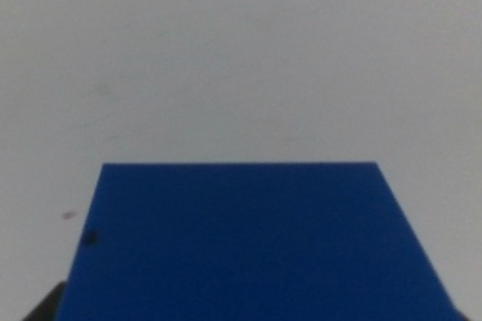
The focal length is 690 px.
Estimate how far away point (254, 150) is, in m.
0.29
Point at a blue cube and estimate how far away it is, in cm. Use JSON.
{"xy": [251, 278], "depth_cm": 10.5}
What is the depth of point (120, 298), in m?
0.10
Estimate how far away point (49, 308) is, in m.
0.11
